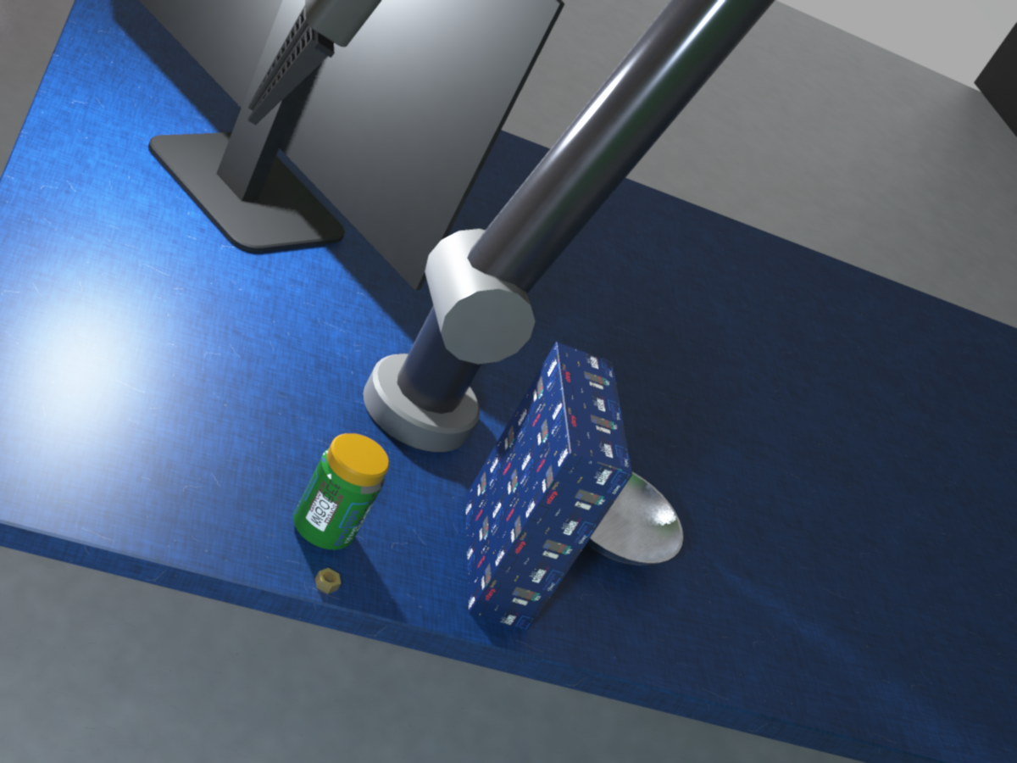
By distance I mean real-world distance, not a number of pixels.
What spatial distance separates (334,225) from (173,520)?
0.579 meters

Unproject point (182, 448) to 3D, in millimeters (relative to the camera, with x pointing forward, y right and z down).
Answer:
(1312, -305, 62)

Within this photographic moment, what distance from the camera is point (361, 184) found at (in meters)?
1.564

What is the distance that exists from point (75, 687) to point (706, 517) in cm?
84.5

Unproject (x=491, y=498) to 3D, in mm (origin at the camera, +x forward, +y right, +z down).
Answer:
(1359, -17, 114)

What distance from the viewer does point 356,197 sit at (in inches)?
61.91

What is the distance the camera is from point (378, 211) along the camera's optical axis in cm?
155.3

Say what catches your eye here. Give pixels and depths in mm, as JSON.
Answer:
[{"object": "nut", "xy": [328, 576], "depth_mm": 1261}, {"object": "jar", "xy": [341, 491], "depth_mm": 1244}]

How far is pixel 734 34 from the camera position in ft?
4.084

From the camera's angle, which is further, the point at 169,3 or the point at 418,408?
the point at 169,3

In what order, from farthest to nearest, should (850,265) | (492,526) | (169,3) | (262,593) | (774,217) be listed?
(774,217) > (850,265) > (169,3) > (492,526) > (262,593)

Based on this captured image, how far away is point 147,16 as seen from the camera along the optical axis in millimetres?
1939

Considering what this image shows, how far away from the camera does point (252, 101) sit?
4.073 feet

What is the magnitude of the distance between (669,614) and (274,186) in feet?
2.355

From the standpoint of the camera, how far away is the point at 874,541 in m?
1.725

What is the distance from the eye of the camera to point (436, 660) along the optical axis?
2124 mm

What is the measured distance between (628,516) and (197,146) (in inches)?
27.42

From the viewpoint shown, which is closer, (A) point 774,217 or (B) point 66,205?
(B) point 66,205
